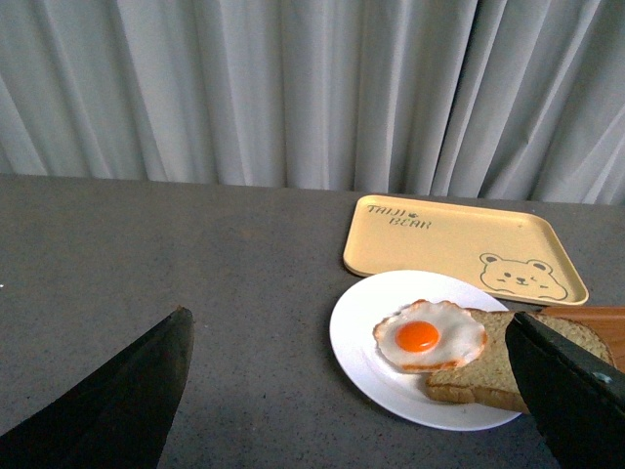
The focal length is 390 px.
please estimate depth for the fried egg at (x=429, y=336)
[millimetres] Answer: 387 millimetres.
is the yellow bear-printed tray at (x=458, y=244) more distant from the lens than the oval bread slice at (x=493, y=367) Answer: Yes.
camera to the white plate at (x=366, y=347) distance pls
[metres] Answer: 0.400 metres.
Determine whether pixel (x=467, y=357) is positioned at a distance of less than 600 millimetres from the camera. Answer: Yes.
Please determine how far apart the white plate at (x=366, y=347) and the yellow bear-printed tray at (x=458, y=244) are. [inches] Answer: 10.4 inches.
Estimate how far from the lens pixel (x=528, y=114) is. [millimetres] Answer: 631 millimetres.
